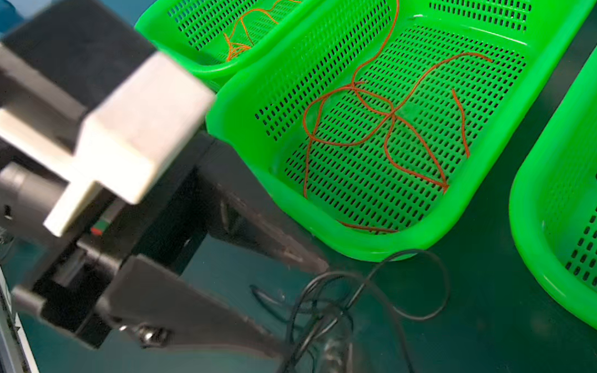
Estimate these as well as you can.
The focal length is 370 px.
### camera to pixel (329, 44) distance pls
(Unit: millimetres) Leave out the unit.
460

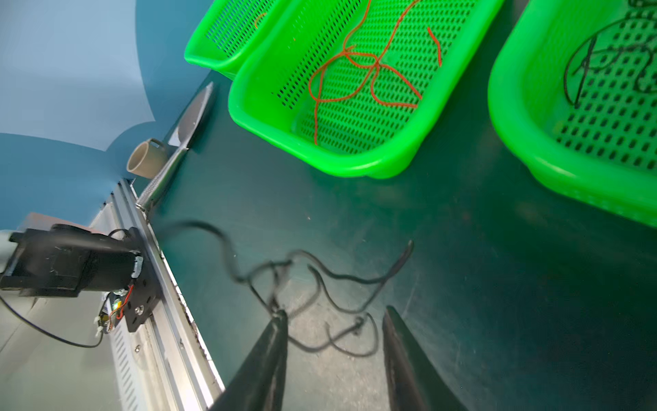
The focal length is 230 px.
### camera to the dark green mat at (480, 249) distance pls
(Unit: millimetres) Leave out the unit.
202

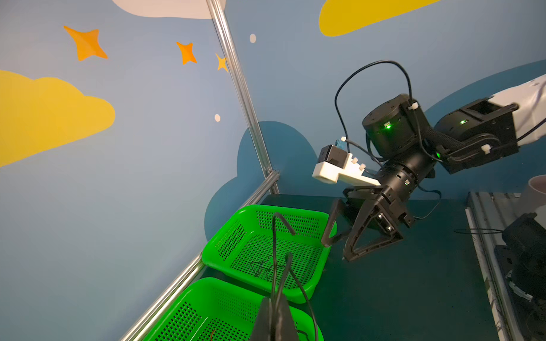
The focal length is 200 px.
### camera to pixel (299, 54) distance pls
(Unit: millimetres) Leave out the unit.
680

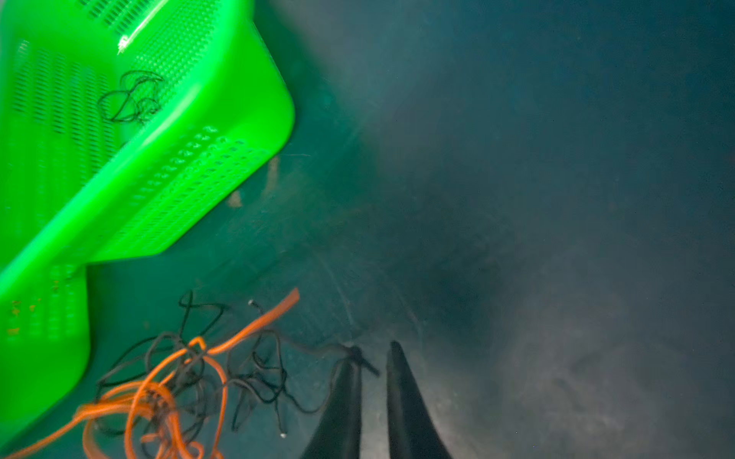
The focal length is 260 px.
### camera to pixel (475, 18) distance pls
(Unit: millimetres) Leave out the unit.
186

